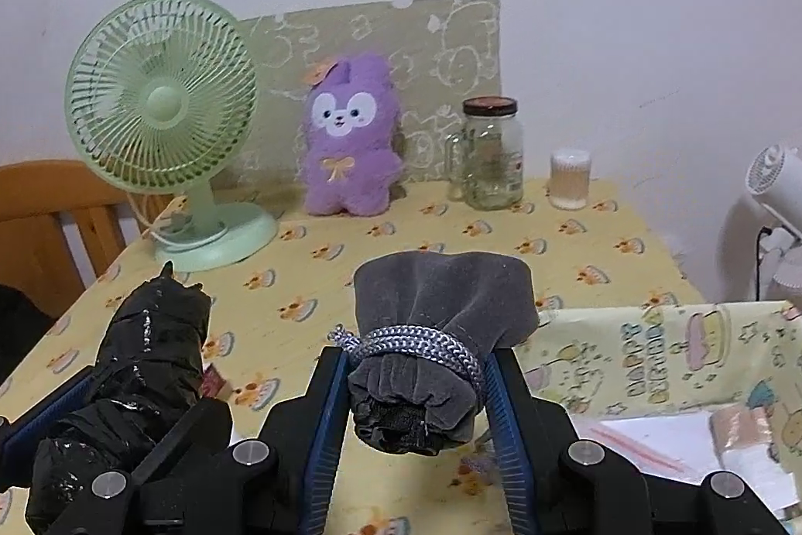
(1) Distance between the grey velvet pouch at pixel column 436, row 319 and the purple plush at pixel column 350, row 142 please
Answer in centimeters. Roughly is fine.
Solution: 52
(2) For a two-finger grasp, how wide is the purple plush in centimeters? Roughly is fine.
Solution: 12
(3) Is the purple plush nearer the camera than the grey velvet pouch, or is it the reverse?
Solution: grey velvet pouch
